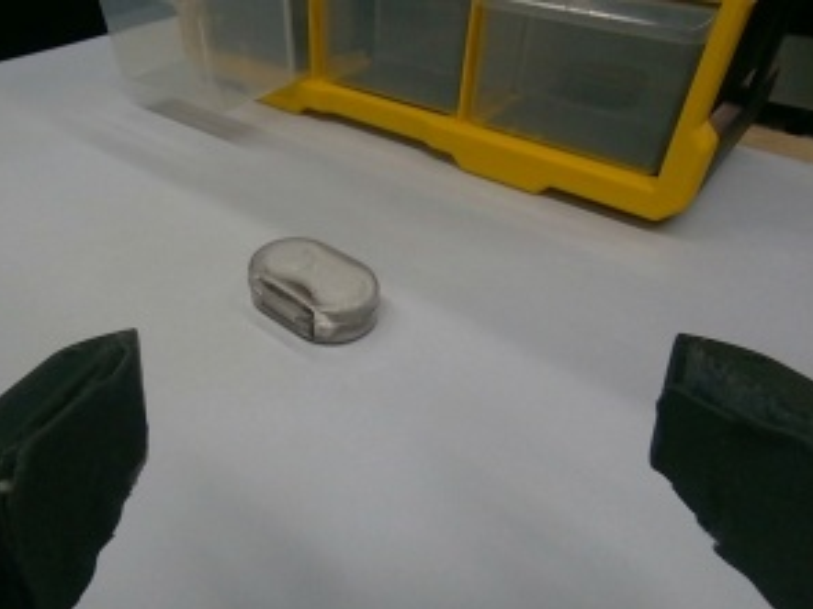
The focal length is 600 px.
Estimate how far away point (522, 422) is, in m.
0.22
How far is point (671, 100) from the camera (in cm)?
28.5
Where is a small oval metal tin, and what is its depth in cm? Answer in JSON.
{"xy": [312, 290], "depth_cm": 25.6}
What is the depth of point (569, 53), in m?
0.31
